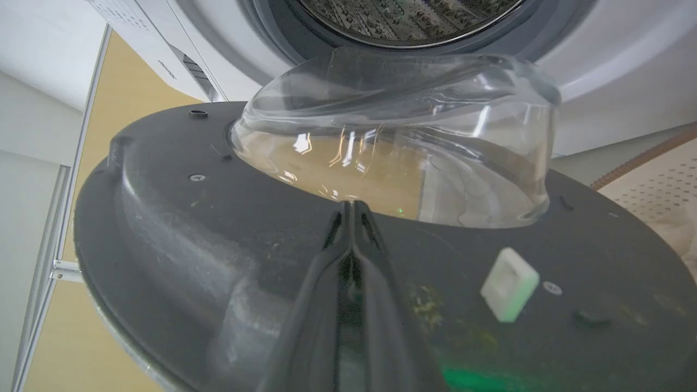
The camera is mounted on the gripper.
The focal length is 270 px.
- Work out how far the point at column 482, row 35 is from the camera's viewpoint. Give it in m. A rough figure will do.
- The distance from the camera to the point at column 482, row 35 is 0.35 meters.
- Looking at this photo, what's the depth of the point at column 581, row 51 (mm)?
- The distance between the lens and the point at column 581, row 51 is 281 millimeters.
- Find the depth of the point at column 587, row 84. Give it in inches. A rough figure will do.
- In this image, the depth of the point at column 587, row 84 is roughly 13 inches.
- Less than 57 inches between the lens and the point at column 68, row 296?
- yes
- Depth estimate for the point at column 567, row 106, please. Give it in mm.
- The camera sees the point at column 567, row 106 at a depth of 368 millimeters.
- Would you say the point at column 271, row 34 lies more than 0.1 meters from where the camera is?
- yes
